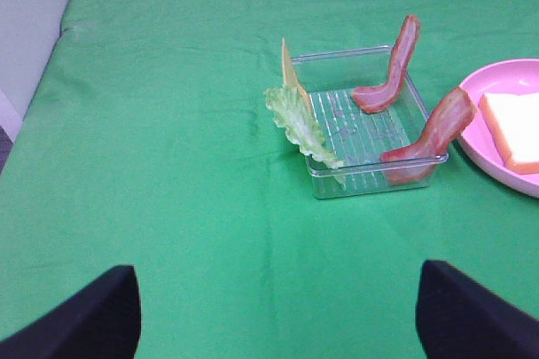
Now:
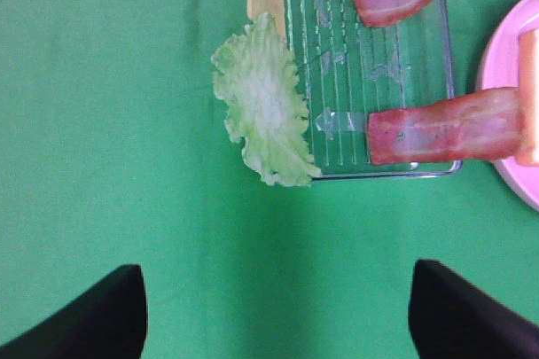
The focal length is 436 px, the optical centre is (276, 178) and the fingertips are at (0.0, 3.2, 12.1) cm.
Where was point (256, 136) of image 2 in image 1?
[295, 132]
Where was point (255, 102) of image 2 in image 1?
[293, 123]
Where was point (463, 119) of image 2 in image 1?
[437, 123]
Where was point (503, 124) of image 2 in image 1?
[459, 108]
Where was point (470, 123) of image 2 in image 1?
[441, 122]
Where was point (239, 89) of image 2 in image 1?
[282, 111]
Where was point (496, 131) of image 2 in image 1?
[457, 114]
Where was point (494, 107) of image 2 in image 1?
[450, 103]
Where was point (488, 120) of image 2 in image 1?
[450, 112]
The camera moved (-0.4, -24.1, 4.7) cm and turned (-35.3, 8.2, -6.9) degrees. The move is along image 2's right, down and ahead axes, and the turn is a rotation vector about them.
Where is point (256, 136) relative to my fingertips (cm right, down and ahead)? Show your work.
Same point in image 1: (295, 132)
Lens distortion: small
With the camera's turn undone = (295, 132) rotated by (35.3, -8.2, 6.9) degrees = (254, -206)
Shift in y = -206 - 136 = -342 px
Pixels from centre = -206 - 178 = -384 px
Depth = (focal length * move down - pixels from centre * move ahead) / shift = (436 * (-24.1) - (-384) * 4.7) / (-342) = (-10507.6 - (-1804.8)) / (-342) = -8702.8 / (-342) = 25.4 cm
Right of the camera = (x - centre x) * depth / focal length = (256 - 276) * 25.4 / 436 = -1.2 cm
Down from the camera = (y - centre y) * depth / focal length = (136 - 178) * 25.4 / 436 = -2.4 cm
Offset = (right, down, depth) - fingertips = (-1.2, -2.4, 25.4) - (0.0, 3.2, 12.1) = (-1.2, -5.6, 13.3) cm
If I closed now, would that point be between the fingertips? no
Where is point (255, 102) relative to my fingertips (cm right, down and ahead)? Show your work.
Same point in image 1: (293, 123)
Lens distortion: small
With the camera's turn undone = (293, 123) rotated by (35.3, -8.2, 6.9) degrees = (253, -223)
Shift in y = -223 - 102 = -325 px
Pixels from centre = -223 - 178 = -401 px
Depth = (focal length * move down - pixels from centre * move ahead) / shift = (436 * (-24.1) - (-401) * 4.7) / (-325) = (-10507.6 - (-1884.7)) / (-325) = -8622.9 / (-325) = 26.5 cm
Right of the camera = (x - centre x) * depth / focal length = (255 - 276) * 26.5 / 436 = -1.3 cm
Down from the camera = (y - centre y) * depth / focal length = (102 - 178) * 26.5 / 436 = -4.6 cm
Offset = (right, down, depth) - fingertips = (-1.3, -4.6, 26.5) - (0.0, 3.2, 12.1) = (-1.3, -7.8, 14.4) cm
If I closed now, would that point be between the fingertips? no
